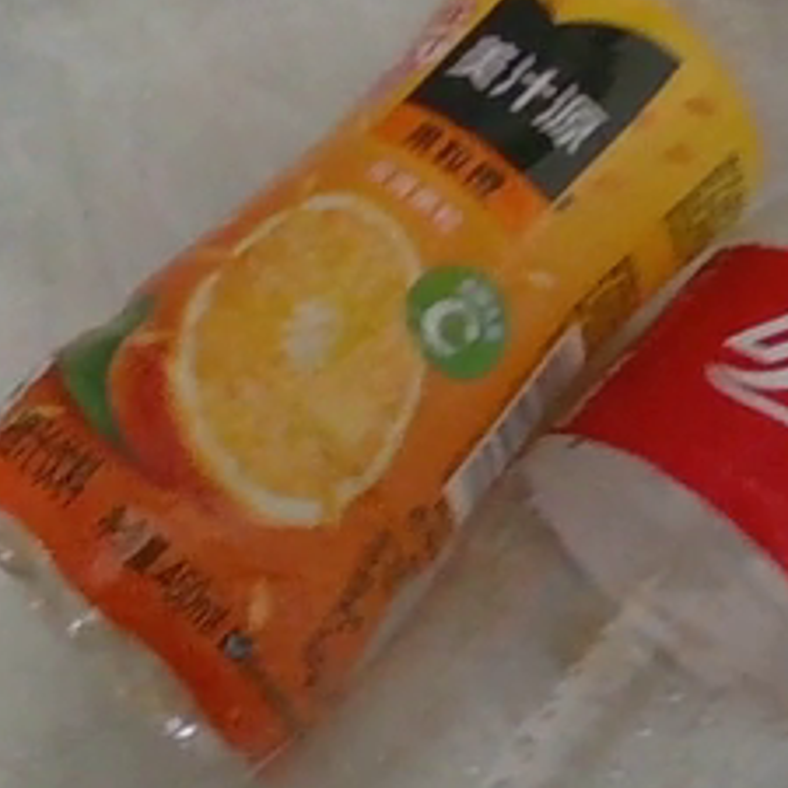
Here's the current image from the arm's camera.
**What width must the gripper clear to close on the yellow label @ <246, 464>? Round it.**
5 cm

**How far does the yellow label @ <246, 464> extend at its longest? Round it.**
12 cm

